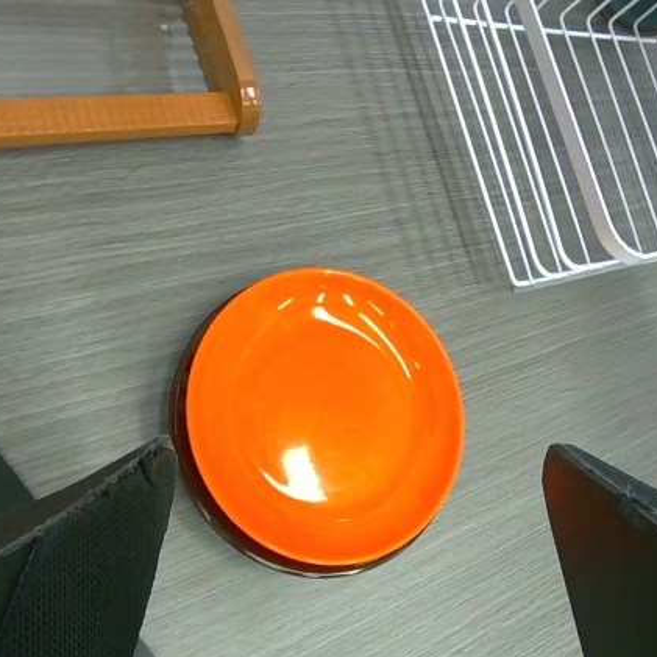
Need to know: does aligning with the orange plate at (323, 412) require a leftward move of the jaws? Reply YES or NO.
YES
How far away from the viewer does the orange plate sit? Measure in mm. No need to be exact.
approx. 322 millimetres
